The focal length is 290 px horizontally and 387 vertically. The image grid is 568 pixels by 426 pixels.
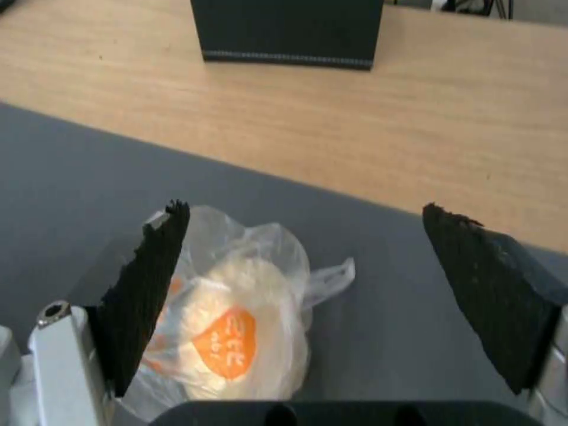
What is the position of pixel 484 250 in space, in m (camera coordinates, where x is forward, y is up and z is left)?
(0.090, -0.008, -0.063)

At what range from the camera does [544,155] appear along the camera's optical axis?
0.264 meters

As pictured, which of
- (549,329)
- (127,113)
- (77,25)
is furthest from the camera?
(77,25)

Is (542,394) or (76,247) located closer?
(542,394)

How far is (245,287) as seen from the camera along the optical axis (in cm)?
15.3

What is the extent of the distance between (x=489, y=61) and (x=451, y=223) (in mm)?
308

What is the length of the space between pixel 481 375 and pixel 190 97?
313mm

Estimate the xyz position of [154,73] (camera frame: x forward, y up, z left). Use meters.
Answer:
(0.332, 0.123, 0.152)

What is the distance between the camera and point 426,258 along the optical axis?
220 millimetres

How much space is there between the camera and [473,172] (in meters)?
0.257

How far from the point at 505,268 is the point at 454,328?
0.136 meters

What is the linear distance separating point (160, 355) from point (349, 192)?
17.2 centimetres

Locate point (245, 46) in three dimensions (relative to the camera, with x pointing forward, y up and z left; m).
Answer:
(0.321, 0.141, 0.044)

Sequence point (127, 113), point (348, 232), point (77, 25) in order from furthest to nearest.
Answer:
point (77, 25)
point (127, 113)
point (348, 232)

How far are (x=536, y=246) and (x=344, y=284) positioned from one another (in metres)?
0.153

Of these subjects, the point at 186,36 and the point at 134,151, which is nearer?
the point at 134,151

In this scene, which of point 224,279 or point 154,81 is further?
point 154,81

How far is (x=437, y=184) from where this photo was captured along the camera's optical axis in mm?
251

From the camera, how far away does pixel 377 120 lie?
28.7cm

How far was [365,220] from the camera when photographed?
23.7 centimetres

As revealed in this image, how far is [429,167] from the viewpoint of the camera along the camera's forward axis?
260mm

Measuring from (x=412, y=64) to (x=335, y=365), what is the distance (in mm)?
266

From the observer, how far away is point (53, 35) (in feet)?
1.230
